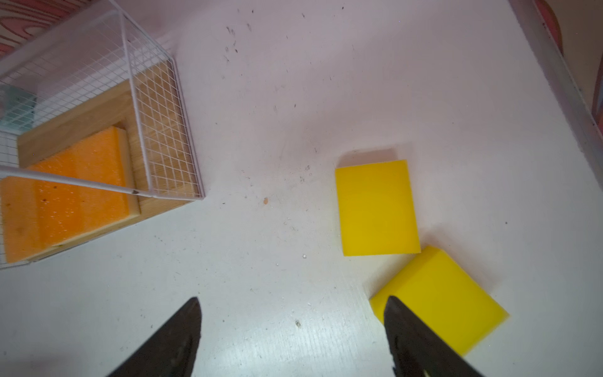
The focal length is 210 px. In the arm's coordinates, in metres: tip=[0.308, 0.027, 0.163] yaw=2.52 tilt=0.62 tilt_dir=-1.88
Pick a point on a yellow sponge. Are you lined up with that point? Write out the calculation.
Yellow sponge: pixel (432, 284)
Spot straight below the gripper: (315, 251)
Gap right in the picture ≈ 0.108 m
Gap up in the picture ≈ -0.020 m
Picture right, in the arm's axes = (cos(yaw), sin(yaw)) = (cos(2.52), sin(2.52)) = (-0.813, 0.582)
Picture up, in the arm's axes = (-sin(yaw), cos(yaw)) = (-0.582, -0.813)
Move = gap right × picture right + gap up × picture up = 0.108 × (-0.813, 0.582) + (-0.020) × (-0.582, -0.813) = (-0.076, 0.079) m
Target = tip + move = (0.308, 0.027) + (-0.076, 0.079) = (0.232, 0.106) m
Length of the move = √((-0.076)² + 0.079²) = 0.110 m
Lined up (within 0.02 m)? 0.110 ≥ 0.02, so no
